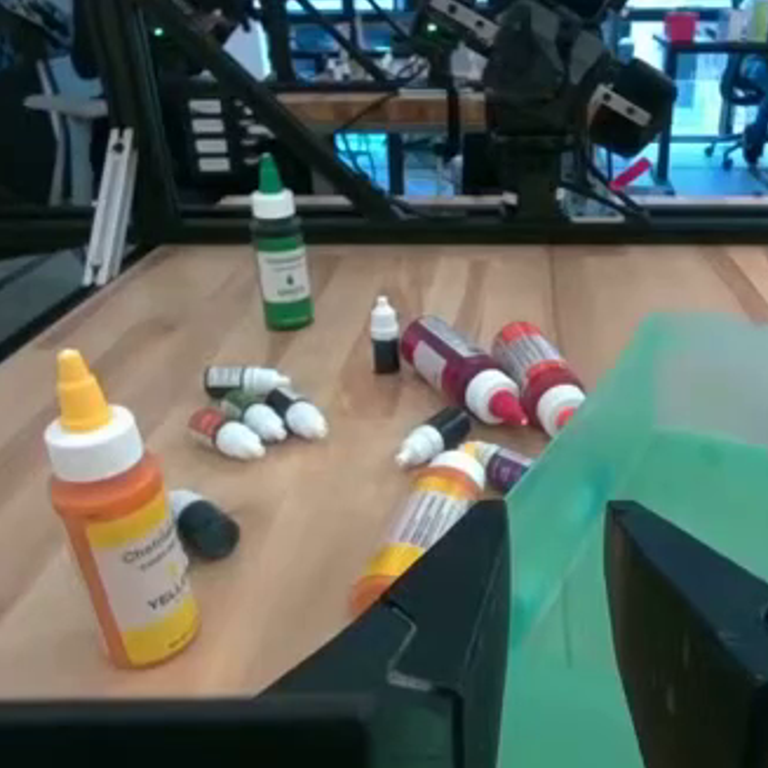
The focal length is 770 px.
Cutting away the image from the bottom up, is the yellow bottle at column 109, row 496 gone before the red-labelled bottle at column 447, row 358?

yes

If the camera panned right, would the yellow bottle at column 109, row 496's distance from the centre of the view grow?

yes

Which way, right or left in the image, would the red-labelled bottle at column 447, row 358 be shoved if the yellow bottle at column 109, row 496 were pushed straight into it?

right

